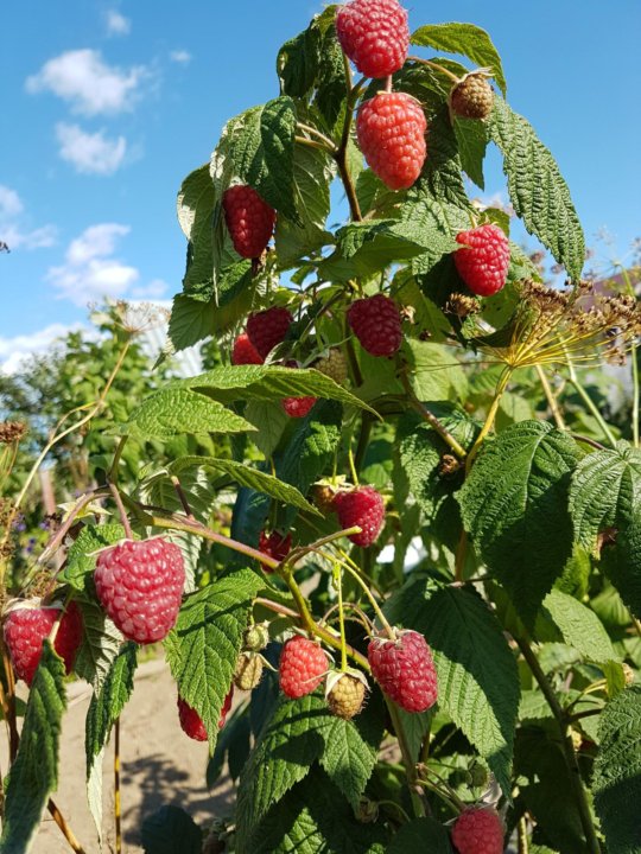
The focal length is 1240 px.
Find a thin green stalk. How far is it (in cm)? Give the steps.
Location: (589, 402)
Opposite edges: (566, 354), (615, 446)
Apparent span = sqrt((615 - 566)^2 + (446 - 354)^2) = 104 px
Physical span ≈ 4.0 cm
Distance from the camera = focal length * physical span / apparent span = 1240 * 4.0 / 104 = 47.7 cm
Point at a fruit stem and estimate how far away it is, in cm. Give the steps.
Location: (407, 759)
Opposite edges: (384, 694), (421, 816)
Apparent span = sqrt((421 - 384)^2 + (816 - 694)^2) = 127 px
Physical span ≈ 3.9 cm
Distance from the camera = focal length * physical span / apparent span = 1240 * 3.9 / 127 = 38.1 cm
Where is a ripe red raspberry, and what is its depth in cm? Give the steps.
Location: (141, 587)
Opposite edges: (138, 541), (146, 643)
Apparent span = sqrt((146 - 138)^2 + (643 - 541)^2) = 102 px
Physical span ≈ 2.5 cm
Distance from the camera = focal length * physical span / apparent span = 1240 * 2.5 / 102 = 30.4 cm
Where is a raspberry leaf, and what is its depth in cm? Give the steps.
Location: (467, 668)
Opposite edges: (421, 580), (509, 789)
Apparent span = sqrt((509 - 421)^2 + (789 - 580)^2) = 227 px
Physical span ≈ 6.7 cm
Distance from the camera = focal length * physical span / apparent span = 1240 * 6.7 / 227 = 36.6 cm
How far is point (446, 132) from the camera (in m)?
0.38
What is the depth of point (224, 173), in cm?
36.7
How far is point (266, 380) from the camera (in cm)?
32.1
